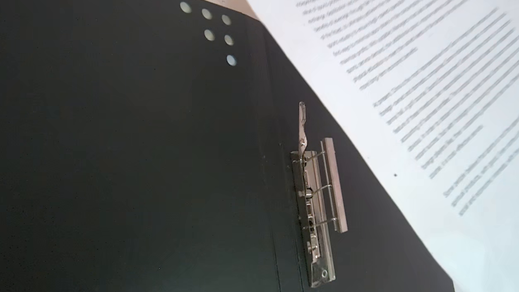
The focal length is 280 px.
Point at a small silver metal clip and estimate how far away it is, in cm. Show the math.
Location: (310, 187)
Opposite edges: (296, 196), (340, 189)
Size in the image = sqrt((340 - 296)^2 + (196 - 189)^2) = 45 px
Physical size: about 3.4 cm
Distance = focal length * physical size / size in the image = 280 * 3.4 / 45 = 21.2 cm
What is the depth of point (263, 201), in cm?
19.9
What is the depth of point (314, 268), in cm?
21.4
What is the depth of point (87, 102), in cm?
14.4
